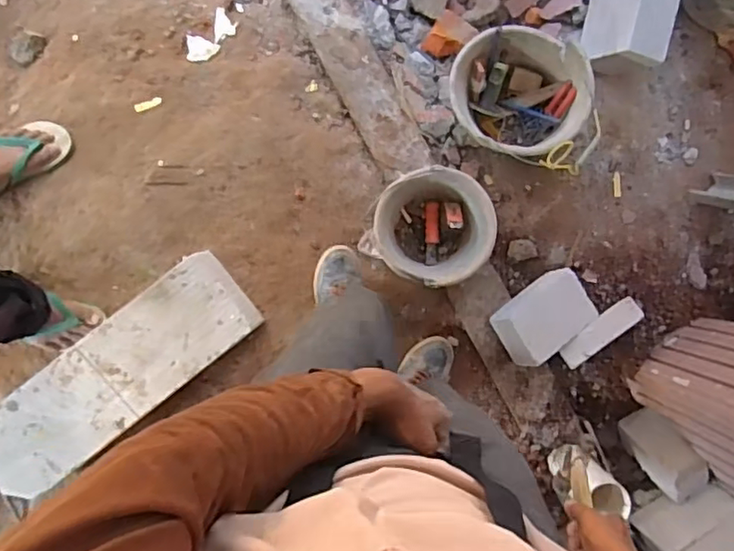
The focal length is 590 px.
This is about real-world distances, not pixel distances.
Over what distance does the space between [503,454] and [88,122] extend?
1.211 m

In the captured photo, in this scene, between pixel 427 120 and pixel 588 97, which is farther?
pixel 427 120

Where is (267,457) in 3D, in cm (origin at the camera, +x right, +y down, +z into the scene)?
(-6.4, 12.0, 41.7)

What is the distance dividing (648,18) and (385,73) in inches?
22.96

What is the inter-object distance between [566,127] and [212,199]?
803 mm

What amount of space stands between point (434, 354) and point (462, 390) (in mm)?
146

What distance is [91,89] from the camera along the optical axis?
1.418 metres

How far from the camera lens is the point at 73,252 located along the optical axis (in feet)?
4.643

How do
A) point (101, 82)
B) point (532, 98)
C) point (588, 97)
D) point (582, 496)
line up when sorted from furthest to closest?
1. point (101, 82)
2. point (532, 98)
3. point (588, 97)
4. point (582, 496)

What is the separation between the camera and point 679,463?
51.11 inches

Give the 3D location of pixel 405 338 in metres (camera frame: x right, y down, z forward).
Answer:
(0.096, 0.143, 1.388)

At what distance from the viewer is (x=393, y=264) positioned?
120.1cm

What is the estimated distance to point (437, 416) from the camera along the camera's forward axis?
1.947 feet

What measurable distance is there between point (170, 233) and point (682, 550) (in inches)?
49.86

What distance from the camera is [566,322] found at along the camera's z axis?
126.1cm

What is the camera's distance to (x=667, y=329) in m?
1.363

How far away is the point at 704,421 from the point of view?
3.452 ft

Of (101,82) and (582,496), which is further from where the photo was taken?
(101,82)

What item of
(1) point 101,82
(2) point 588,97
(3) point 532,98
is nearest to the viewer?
(2) point 588,97

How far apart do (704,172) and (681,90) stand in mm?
215

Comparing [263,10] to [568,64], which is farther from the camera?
[263,10]

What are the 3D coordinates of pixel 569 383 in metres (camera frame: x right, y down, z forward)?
(0.481, 0.253, 1.366)

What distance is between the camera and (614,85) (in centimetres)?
138.7
